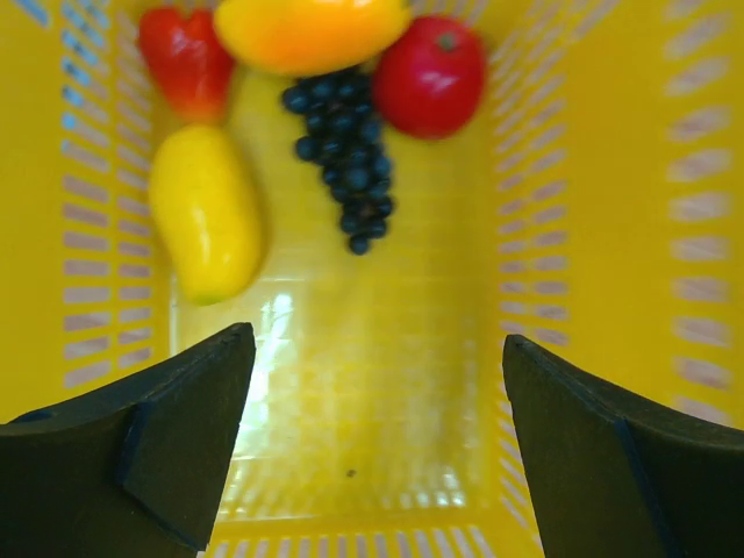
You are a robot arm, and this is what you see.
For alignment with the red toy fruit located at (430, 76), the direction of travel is right.
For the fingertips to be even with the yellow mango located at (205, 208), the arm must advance 140 mm.
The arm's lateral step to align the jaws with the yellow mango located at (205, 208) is 115 mm left.
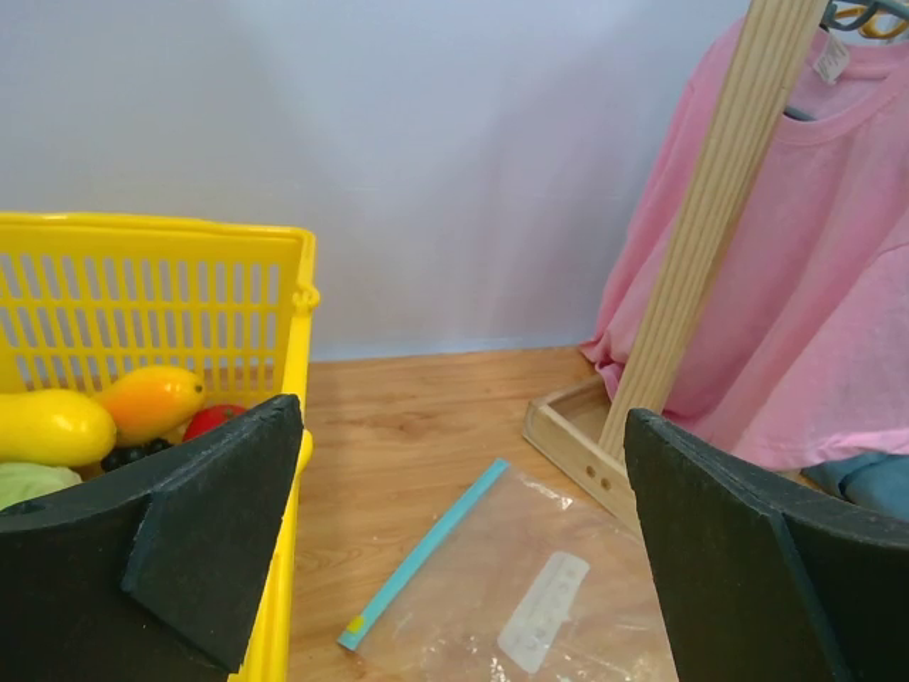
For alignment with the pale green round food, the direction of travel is left.
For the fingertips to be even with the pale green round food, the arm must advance 104 mm.
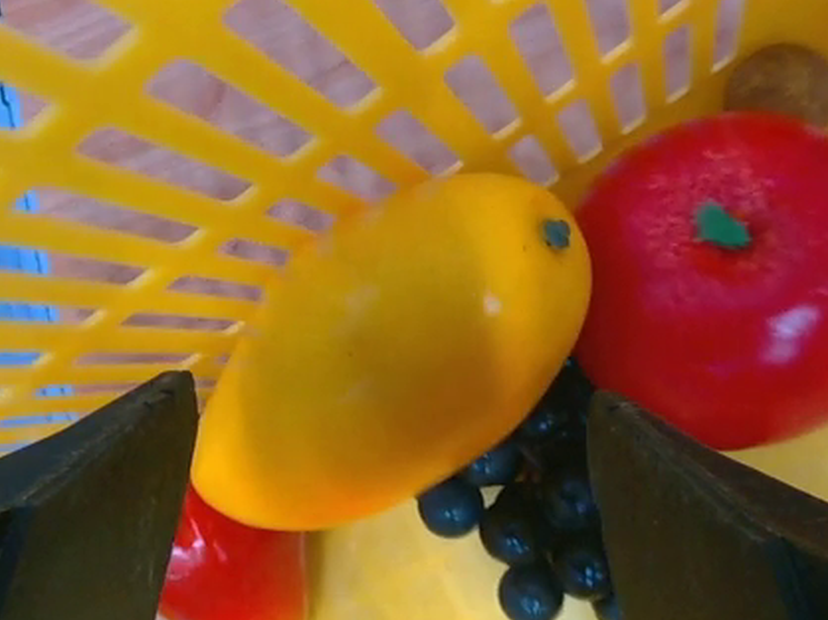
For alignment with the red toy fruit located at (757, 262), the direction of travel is right.
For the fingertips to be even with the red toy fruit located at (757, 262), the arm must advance 24 mm.
